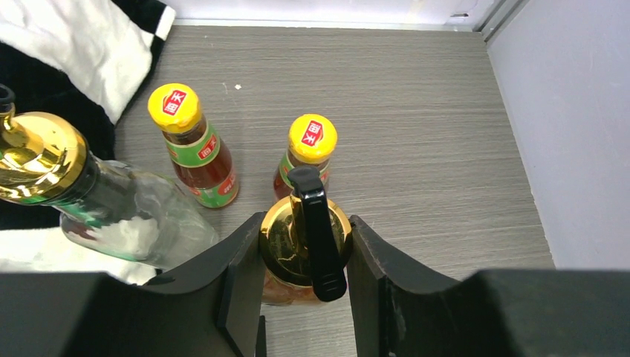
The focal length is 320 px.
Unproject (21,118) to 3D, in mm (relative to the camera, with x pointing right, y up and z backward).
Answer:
(-100, 22, -110)

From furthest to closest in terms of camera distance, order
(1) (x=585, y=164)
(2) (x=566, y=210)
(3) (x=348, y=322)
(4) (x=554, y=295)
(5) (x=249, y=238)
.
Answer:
(2) (x=566, y=210), (1) (x=585, y=164), (3) (x=348, y=322), (5) (x=249, y=238), (4) (x=554, y=295)

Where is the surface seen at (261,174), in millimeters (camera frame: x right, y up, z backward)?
(-62, 10, -400)

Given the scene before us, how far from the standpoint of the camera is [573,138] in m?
0.41

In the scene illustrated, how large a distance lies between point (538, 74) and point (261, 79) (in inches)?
15.69

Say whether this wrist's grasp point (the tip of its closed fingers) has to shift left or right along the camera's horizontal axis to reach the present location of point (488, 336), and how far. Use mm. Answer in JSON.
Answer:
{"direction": "right", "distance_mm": 22}

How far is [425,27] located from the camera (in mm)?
527

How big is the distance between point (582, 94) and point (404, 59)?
0.23m

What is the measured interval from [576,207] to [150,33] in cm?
60.0

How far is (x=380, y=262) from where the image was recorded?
3.46 inches

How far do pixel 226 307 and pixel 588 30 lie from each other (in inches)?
20.50

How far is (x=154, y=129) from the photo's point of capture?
403mm

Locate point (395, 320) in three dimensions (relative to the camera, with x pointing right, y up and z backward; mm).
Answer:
(15, -25, -59)

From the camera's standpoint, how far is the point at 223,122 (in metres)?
0.42

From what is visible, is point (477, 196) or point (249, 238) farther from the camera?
point (477, 196)

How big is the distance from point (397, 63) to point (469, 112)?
0.419 ft

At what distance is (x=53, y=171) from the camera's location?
117mm

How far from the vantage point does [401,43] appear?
19.53 inches

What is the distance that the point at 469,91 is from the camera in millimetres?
481

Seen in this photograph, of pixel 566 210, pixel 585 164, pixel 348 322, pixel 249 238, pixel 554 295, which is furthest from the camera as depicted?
pixel 566 210

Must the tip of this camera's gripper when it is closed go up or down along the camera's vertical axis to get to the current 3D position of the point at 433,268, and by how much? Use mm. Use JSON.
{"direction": "down", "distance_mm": 85}

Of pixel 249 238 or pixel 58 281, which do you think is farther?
pixel 249 238

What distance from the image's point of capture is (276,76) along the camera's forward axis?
45.0cm

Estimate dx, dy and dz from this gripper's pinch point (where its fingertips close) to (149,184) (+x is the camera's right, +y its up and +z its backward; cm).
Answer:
(-8.9, 1.7, -3.4)

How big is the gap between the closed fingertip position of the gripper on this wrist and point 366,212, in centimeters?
26.2

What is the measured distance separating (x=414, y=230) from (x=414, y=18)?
1.149 ft

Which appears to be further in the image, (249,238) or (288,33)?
(288,33)
